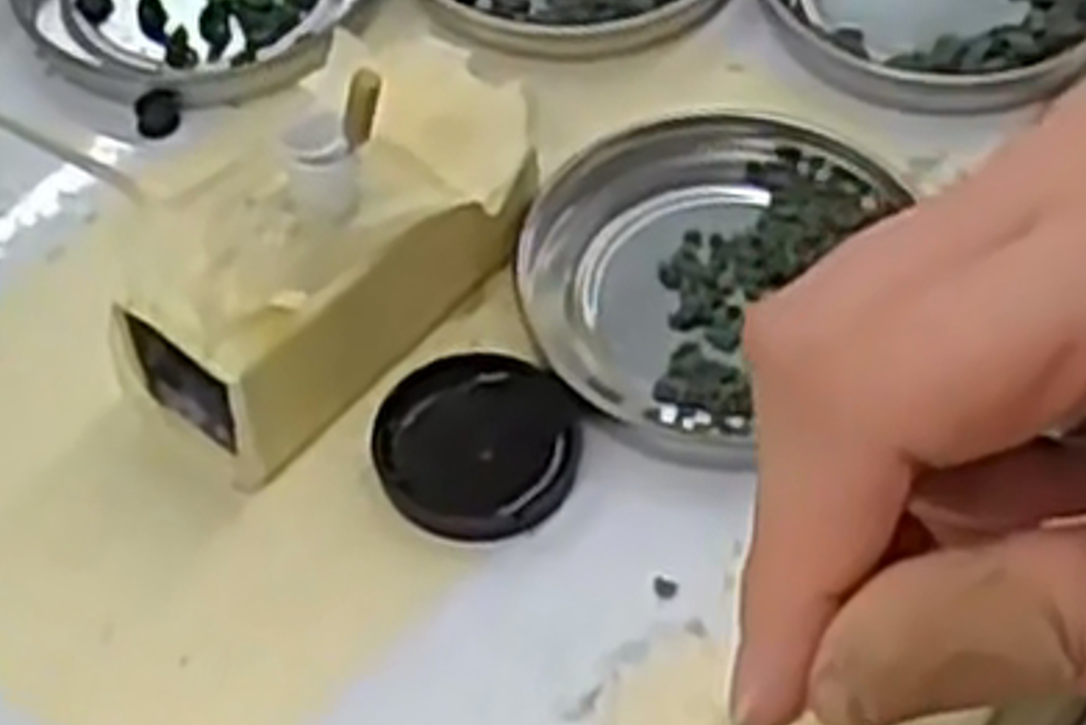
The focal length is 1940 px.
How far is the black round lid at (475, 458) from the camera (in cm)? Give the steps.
Opposite edges: (369, 447), (580, 447)
Actual size ≈ 3.7 cm
Size in pixels = 580 − 369 = 211 px
Depth = focal length × actual size ÷ size in pixels = 1940 × 3.7 ÷ 211 = 34.0 cm
